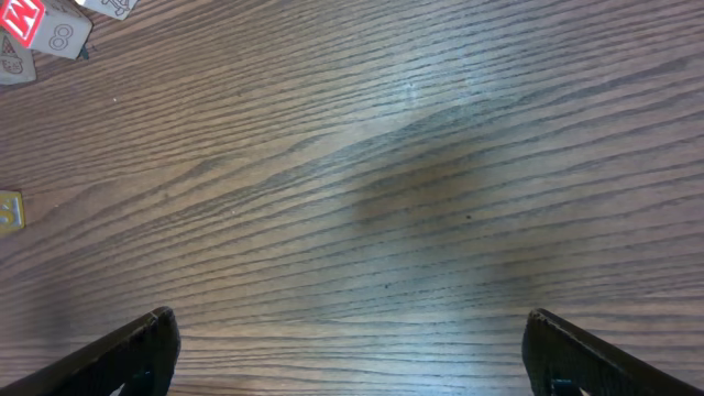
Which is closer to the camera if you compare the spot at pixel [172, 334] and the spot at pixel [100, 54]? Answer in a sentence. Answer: For the spot at pixel [172, 334] versus the spot at pixel [100, 54], closer to the camera is the spot at pixel [172, 334].
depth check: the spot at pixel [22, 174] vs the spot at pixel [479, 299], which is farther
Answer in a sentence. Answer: In terms of distance to the camera, between the spot at pixel [22, 174] and the spot at pixel [479, 299] the larger belongs to the spot at pixel [22, 174].
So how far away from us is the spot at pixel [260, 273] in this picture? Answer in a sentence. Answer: Along the camera's viewing axis, the spot at pixel [260, 273] is 243 mm out.
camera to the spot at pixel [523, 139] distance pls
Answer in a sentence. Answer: The picture puts the spot at pixel [523, 139] at a depth of 191 mm.
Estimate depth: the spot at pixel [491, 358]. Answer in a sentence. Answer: The distance from the camera to the spot at pixel [491, 358] is 216 mm.
